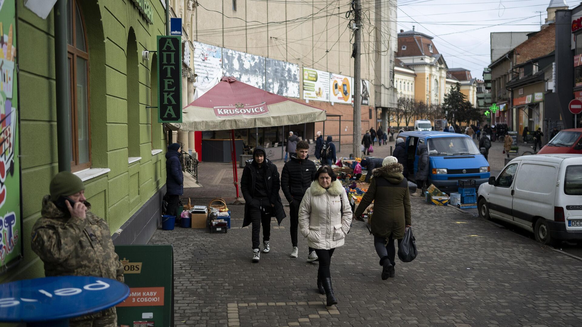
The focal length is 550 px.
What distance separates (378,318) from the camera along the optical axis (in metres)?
6.03

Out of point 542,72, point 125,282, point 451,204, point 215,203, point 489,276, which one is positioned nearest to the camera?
point 125,282

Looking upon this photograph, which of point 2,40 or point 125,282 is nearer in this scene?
point 2,40

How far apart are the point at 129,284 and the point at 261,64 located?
33.1m

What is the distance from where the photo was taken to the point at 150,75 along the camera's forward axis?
12.6 m

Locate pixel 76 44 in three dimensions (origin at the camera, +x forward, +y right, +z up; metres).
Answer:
(6.42, -2.51, 1.39)

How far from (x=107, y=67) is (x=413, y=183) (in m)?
12.3

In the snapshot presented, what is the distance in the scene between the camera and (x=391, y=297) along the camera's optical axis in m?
6.86

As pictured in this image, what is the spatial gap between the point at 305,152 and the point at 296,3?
116 ft

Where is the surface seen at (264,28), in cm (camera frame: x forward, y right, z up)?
(3734, -180, 920)

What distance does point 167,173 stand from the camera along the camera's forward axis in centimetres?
1172

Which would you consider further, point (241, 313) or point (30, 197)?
point (241, 313)

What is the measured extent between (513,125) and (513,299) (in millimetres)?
56048

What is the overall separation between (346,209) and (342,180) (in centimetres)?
1164

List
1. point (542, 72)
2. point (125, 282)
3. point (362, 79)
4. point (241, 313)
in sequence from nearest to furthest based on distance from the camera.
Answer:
point (125, 282) → point (241, 313) → point (542, 72) → point (362, 79)

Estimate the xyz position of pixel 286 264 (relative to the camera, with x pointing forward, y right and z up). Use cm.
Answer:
(847, -7, -155)

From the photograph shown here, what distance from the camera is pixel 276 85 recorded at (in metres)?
39.0

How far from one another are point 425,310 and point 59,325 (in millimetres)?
4462

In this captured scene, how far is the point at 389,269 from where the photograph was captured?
7.54 meters

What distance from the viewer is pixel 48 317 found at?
2.63m

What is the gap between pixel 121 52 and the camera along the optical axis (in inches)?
321

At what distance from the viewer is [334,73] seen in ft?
162
